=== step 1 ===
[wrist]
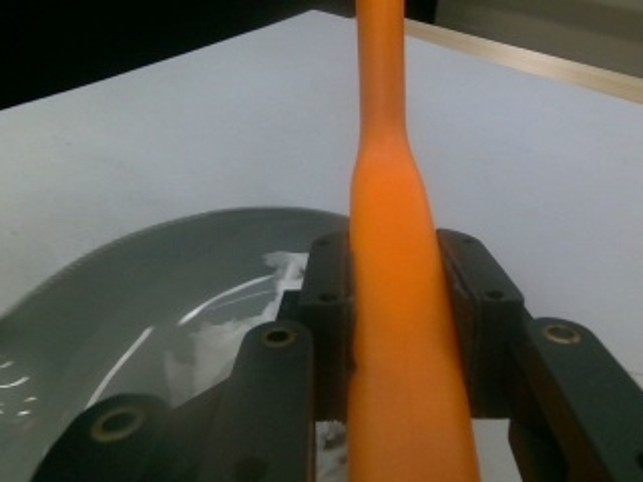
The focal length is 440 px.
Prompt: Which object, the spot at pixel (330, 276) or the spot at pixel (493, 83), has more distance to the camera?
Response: the spot at pixel (493, 83)

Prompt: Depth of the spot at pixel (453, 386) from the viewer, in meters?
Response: 0.075 m

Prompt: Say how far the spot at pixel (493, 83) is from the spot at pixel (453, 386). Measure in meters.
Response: 0.323 m

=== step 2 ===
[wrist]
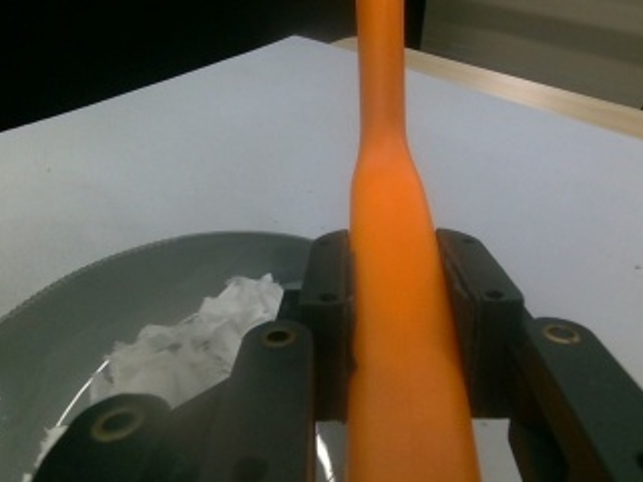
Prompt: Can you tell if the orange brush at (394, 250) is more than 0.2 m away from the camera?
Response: no

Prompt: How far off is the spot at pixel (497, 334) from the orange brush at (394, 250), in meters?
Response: 0.033 m

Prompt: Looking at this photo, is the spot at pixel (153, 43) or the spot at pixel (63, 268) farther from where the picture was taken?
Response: the spot at pixel (153, 43)

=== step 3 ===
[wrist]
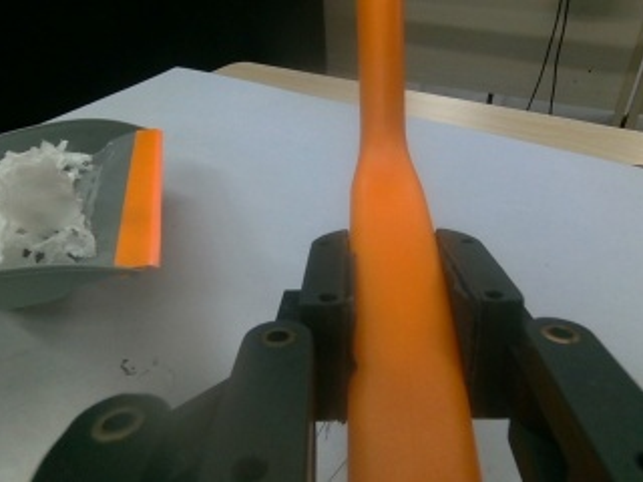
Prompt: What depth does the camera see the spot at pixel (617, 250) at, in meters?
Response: 0.235 m

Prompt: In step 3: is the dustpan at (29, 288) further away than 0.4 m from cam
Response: no

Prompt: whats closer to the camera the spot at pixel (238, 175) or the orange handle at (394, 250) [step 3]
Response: the orange handle at (394, 250)

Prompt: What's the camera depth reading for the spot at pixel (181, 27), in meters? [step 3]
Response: 1.007 m

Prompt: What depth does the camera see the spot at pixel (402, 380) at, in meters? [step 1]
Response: 0.076 m

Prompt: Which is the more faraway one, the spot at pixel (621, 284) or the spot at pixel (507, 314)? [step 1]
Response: the spot at pixel (621, 284)

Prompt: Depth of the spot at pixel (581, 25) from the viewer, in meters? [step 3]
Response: 1.132 m

